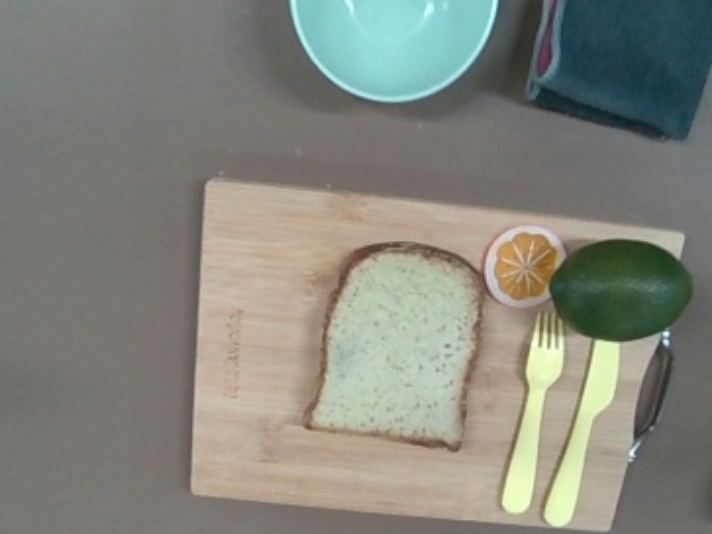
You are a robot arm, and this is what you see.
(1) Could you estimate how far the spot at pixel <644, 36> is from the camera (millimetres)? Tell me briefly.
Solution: About 492 mm from the camera.
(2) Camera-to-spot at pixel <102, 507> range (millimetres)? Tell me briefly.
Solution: I'd estimate 575 mm.
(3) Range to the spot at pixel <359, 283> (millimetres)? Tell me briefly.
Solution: Maybe 517 mm.
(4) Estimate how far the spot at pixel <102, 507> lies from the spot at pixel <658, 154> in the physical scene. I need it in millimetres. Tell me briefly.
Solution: Best guess: 484 mm.
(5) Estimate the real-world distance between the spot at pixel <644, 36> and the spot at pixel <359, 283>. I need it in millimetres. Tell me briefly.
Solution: roughly 236 mm
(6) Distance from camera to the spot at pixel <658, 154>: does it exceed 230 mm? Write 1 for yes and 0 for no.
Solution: 1
